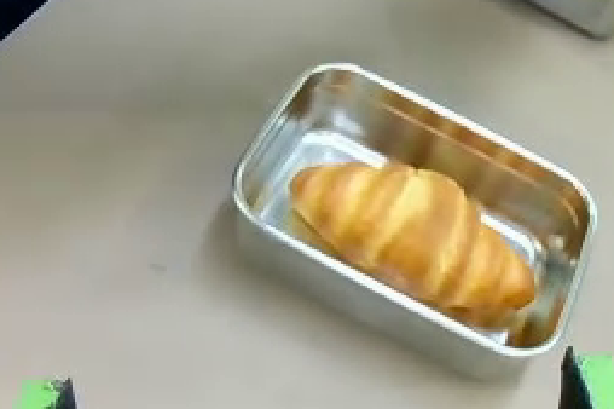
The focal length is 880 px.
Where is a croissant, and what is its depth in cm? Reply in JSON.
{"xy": [395, 221], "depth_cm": 45.7}
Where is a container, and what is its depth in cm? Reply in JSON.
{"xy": [342, 117], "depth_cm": 50.8}
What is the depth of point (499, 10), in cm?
64.1
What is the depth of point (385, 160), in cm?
51.2
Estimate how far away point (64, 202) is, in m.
0.47
